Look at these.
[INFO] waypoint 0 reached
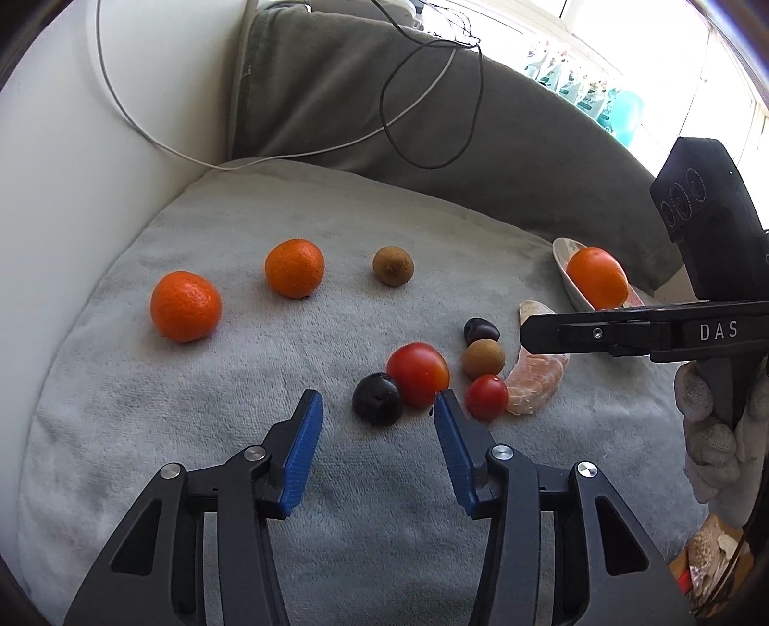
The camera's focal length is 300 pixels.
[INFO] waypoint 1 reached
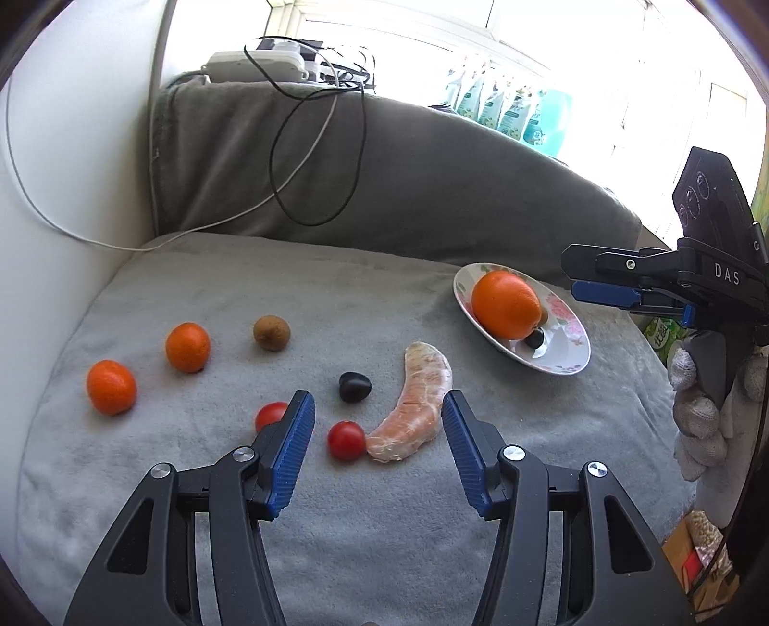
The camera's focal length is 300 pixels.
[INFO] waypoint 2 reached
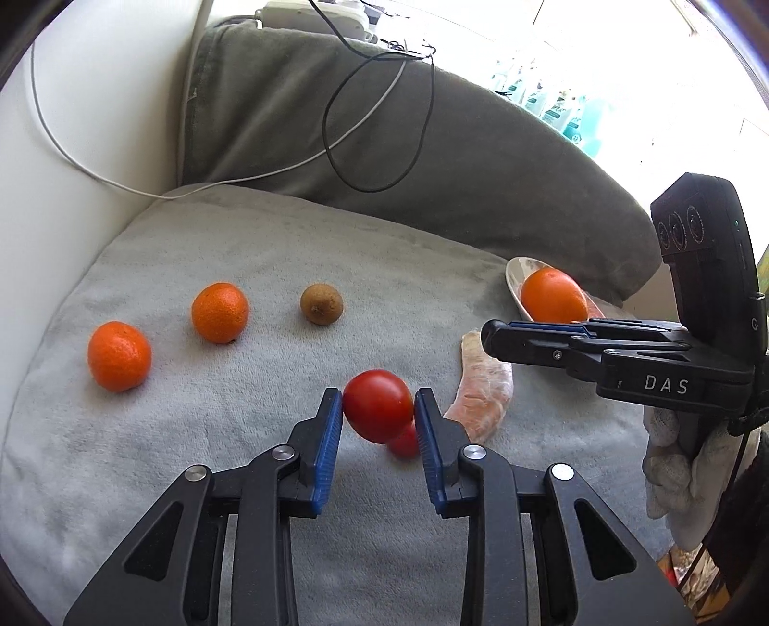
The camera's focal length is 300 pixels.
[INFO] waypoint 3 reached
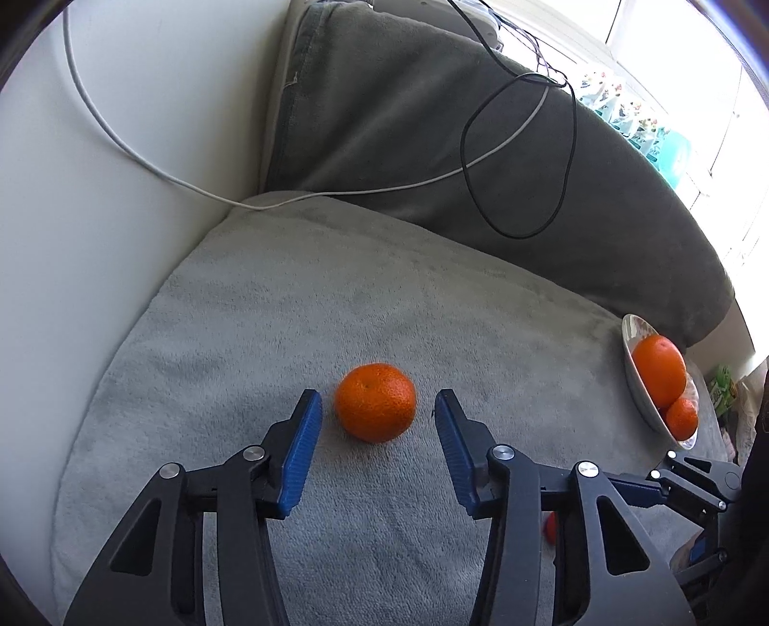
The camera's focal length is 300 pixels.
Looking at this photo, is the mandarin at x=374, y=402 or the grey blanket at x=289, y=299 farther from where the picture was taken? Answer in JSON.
{"answer": "grey blanket"}
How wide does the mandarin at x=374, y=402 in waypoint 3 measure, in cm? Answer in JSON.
{"answer_cm": 3.7}
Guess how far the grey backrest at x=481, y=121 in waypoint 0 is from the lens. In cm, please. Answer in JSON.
{"answer_cm": 27.0}
